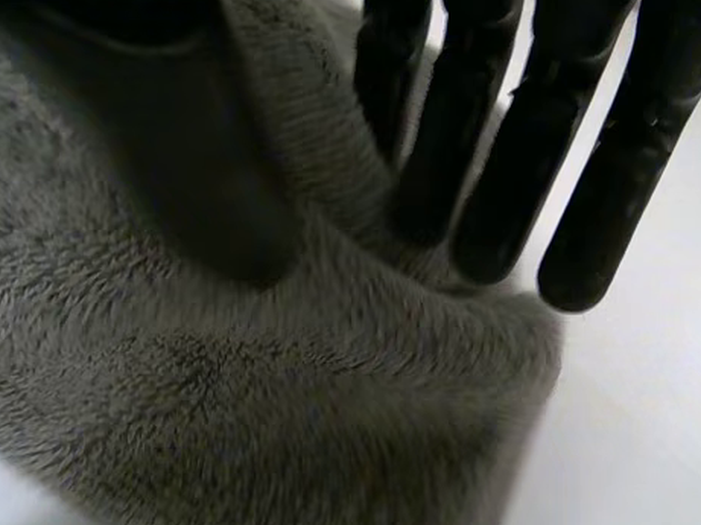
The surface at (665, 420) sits 22.0 cm from the camera.
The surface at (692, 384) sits 23.9 cm from the camera.
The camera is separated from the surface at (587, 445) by 20.0 cm.
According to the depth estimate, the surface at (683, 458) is 21.1 cm from the camera.
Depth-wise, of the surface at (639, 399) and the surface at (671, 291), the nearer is the surface at (639, 399).
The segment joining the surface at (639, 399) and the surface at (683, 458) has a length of 2.6 cm.
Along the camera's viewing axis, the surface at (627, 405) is 21.8 cm out.
